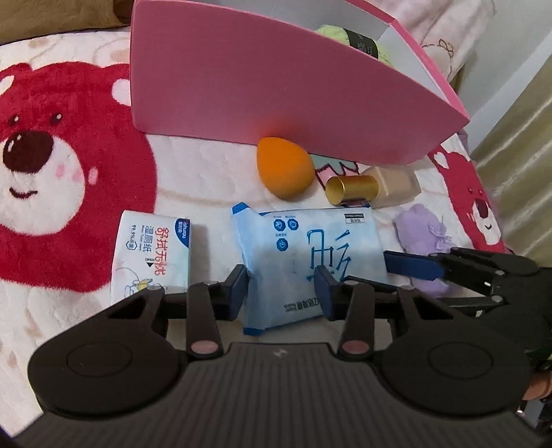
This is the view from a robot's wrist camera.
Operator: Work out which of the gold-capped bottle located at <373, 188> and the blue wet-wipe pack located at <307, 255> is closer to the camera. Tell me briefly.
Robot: the blue wet-wipe pack
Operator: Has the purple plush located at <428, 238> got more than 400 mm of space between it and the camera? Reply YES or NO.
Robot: NO
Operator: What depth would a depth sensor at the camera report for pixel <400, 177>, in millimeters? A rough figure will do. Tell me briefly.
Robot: 233 mm or so.
